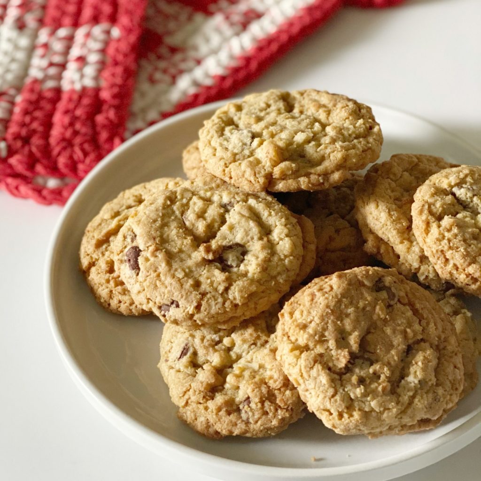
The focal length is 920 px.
[INFO] true width of the chocolate chip seen at (232, 256): 1.1 centimetres
[INFO] true distance the chocolate chip seen at (232, 256) to the oatmeal cookie seen at (208, 254): 0.9 centimetres
[INFO] the oatmeal cookie seen at (208, 254) width (real): 6.8 centimetres
[INFO] measured depth of the chocolate chip seen at (232, 256): 33.7 centimetres
[INFO] lens-to-oatmeal cookie seen at (208, 254) distance: 33.4 centimetres
